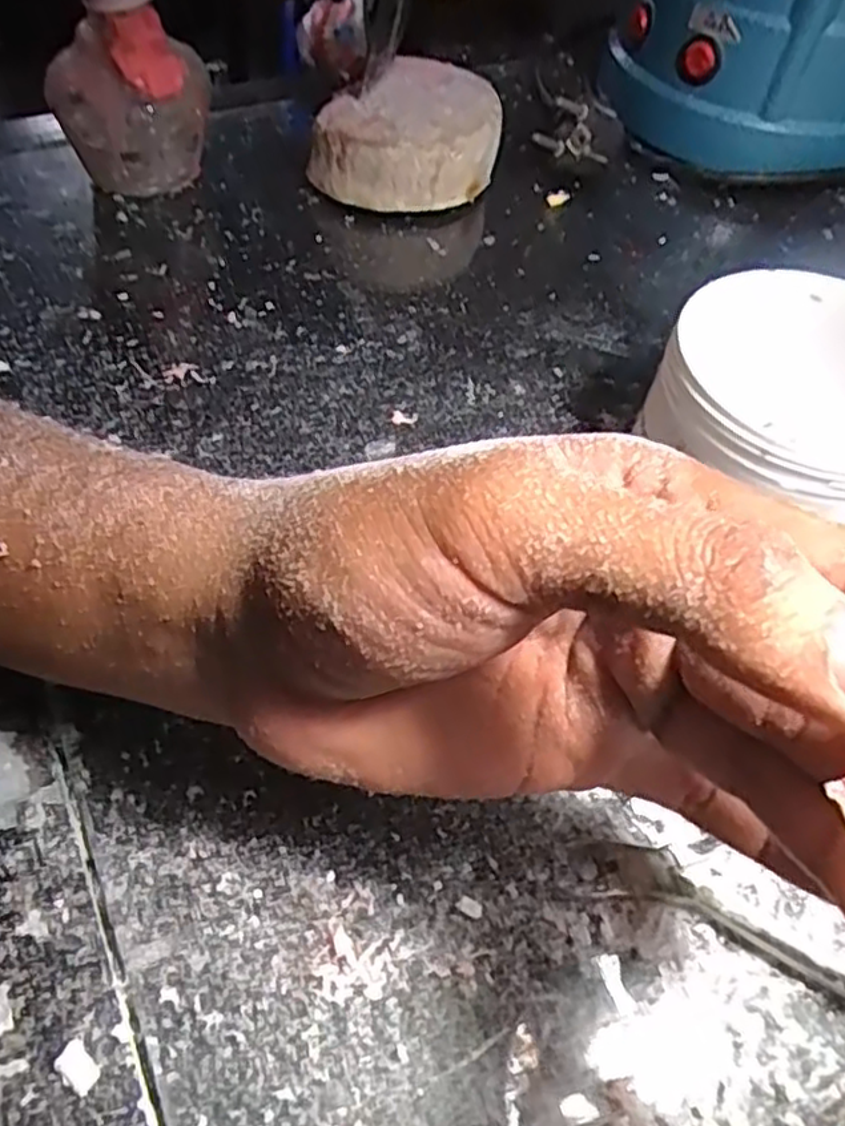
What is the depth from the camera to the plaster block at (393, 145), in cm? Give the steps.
Opposite edges: (311, 139), (501, 137)
Actual size across the line of sight: about 9.6 cm
Apparent size = sqrt((501 - 311)^2 + (139 - 137)^2) = 190 px
Focal length: about 830 px
Depth = focal length * actual size / apparent size = 830 * 9.6 / 190 = 41.9 cm
